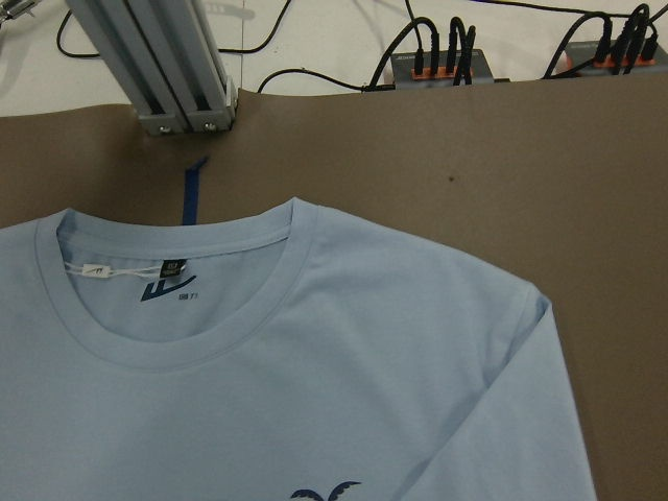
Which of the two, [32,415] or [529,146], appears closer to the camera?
[32,415]

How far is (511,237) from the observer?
326mm

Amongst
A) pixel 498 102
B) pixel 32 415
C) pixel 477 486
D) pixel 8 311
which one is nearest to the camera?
pixel 477 486

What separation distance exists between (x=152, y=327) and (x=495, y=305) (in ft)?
0.73

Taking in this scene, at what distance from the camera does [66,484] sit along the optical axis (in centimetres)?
28.2

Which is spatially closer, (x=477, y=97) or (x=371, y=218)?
(x=371, y=218)

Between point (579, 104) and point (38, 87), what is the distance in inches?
21.20

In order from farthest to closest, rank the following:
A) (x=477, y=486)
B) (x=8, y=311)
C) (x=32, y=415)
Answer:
(x=8, y=311), (x=32, y=415), (x=477, y=486)

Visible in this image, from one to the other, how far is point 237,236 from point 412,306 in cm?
12.8

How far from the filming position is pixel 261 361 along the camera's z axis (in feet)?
0.99

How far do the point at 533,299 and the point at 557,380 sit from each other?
0.05 metres

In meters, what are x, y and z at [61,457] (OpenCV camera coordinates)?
(-0.164, 0.125, 0.287)

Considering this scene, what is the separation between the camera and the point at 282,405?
293mm

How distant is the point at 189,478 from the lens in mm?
281

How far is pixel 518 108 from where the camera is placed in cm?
36.2

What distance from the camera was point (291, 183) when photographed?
0.35 meters

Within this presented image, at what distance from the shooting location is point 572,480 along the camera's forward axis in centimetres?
27.3

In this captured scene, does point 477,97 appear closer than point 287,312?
No

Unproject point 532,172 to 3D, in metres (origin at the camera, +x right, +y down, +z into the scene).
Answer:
(0.140, -0.054, 0.342)

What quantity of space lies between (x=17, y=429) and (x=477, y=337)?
0.29 metres

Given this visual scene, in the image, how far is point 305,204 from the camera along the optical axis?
0.34 m

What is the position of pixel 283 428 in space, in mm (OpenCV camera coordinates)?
(-31, 107, 289)

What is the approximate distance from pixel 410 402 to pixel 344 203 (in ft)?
0.46
